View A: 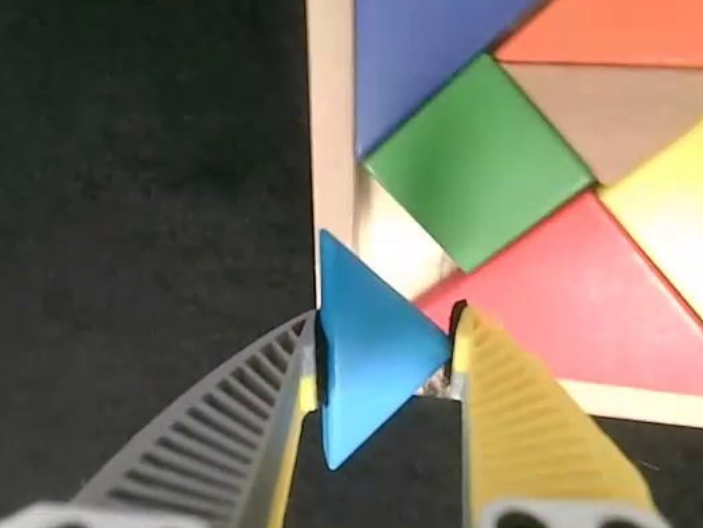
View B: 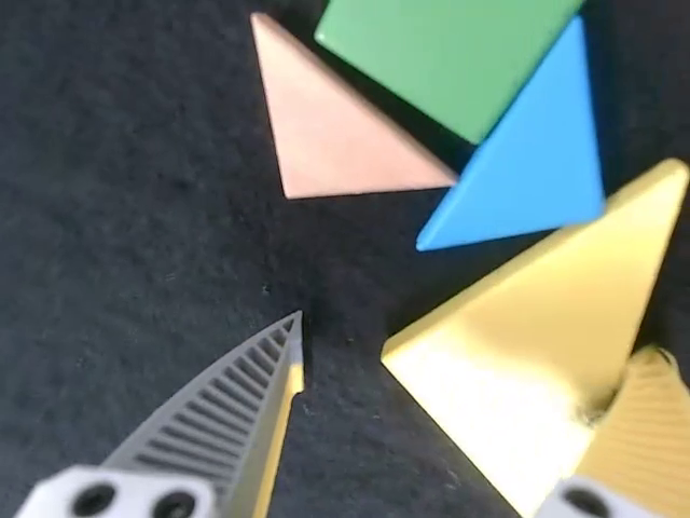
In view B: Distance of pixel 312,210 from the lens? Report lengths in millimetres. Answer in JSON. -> {"estimate_mm": 116}
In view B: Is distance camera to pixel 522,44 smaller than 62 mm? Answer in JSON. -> {"estimate": false}
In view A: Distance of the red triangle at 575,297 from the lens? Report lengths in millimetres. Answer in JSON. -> {"estimate_mm": 145}
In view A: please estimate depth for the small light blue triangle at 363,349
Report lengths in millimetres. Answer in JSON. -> {"estimate_mm": 115}
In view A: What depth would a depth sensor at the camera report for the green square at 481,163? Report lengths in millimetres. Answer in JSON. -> {"estimate_mm": 134}
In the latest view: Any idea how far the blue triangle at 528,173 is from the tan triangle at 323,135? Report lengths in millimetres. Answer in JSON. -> {"estimate_mm": 41}
